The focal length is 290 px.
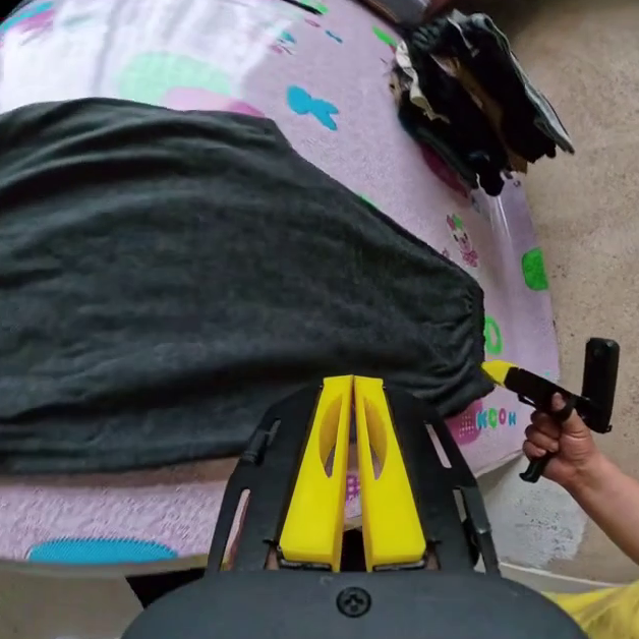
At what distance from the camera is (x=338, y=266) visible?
11.12 inches

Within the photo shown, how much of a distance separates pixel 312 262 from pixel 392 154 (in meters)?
0.33

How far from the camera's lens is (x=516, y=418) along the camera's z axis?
0.53m

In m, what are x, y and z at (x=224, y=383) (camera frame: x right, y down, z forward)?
(-0.068, 0.042, 0.196)

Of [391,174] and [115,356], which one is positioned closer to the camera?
[115,356]

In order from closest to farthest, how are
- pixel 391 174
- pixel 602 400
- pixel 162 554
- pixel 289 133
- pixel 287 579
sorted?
1. pixel 287 579
2. pixel 162 554
3. pixel 602 400
4. pixel 289 133
5. pixel 391 174

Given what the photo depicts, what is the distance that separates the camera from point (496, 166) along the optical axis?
0.54m

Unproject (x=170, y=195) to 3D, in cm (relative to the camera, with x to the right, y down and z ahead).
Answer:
(-11.3, -9.7, 19.9)

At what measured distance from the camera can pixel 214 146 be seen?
0.22 metres

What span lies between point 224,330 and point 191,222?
84 mm

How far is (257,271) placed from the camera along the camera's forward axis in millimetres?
232

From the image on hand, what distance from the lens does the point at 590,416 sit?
8.06 inches

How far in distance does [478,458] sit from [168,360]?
48.0 cm

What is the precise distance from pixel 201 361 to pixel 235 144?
0.637 feet

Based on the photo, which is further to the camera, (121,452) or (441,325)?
(441,325)

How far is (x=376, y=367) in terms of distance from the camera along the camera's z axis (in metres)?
0.28

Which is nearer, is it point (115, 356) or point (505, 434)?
point (115, 356)

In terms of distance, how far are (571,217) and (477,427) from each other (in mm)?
638

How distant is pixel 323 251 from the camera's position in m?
0.27

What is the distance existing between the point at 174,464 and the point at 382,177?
437 millimetres

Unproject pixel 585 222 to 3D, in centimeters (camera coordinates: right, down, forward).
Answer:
(66.3, -30.3, 53.2)

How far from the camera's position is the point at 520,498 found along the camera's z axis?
21.22 inches

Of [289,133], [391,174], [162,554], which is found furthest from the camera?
[391,174]
